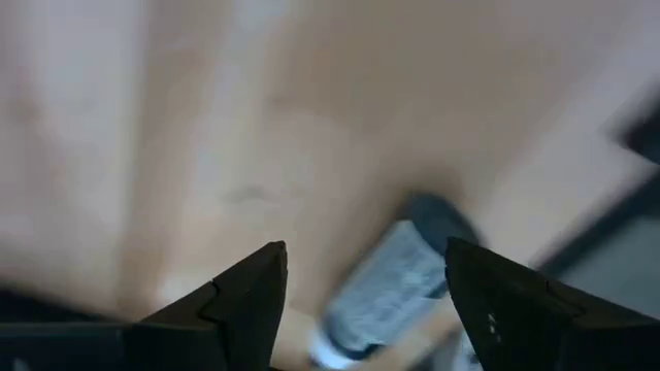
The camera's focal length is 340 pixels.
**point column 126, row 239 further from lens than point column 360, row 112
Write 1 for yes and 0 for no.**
1

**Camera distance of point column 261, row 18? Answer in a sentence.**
It's roughly 11.5 cm from the lens.

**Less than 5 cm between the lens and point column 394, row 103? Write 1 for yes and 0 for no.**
0

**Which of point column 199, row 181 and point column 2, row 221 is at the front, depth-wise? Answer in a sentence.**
The nearer one is point column 199, row 181.

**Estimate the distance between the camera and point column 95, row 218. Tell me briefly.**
Around 17.9 cm.

